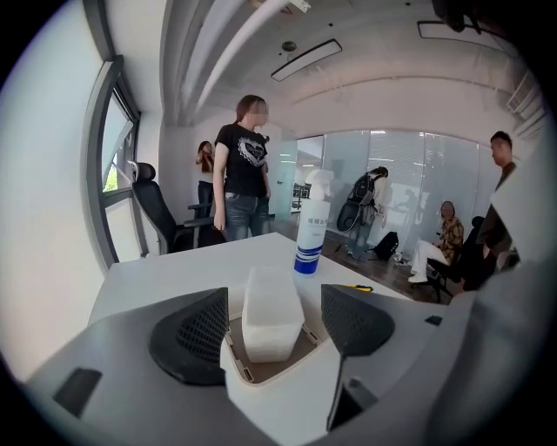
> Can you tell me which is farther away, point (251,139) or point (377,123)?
point (377,123)
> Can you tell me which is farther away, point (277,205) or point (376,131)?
point (277,205)
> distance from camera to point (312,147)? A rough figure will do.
3.2 meters
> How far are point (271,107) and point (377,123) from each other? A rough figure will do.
2.5 meters
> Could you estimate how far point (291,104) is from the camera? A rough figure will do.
3.0 meters
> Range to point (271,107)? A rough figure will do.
2.7 meters
